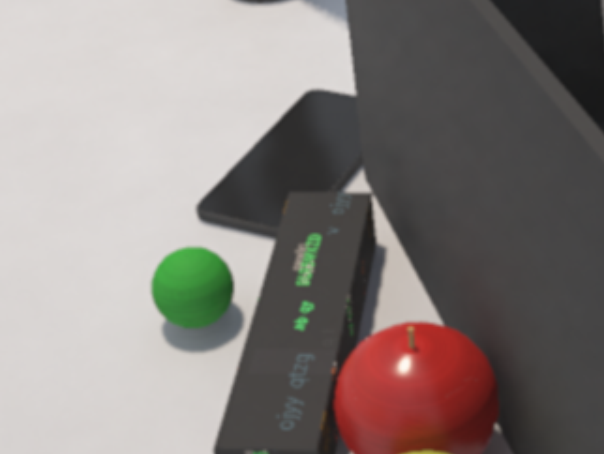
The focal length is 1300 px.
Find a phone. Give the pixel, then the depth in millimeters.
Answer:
(289, 164), 794 millimeters

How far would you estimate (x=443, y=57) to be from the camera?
0.55 meters

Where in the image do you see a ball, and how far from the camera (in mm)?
(192, 287), 667 mm

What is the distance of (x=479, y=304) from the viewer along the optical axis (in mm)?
588

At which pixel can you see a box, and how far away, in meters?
(297, 353), 0.616 meters

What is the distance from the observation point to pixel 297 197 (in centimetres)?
71.8

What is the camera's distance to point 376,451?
556 mm

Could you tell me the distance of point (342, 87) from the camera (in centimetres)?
87.7

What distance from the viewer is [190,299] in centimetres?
66.8

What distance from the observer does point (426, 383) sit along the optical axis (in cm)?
54.9
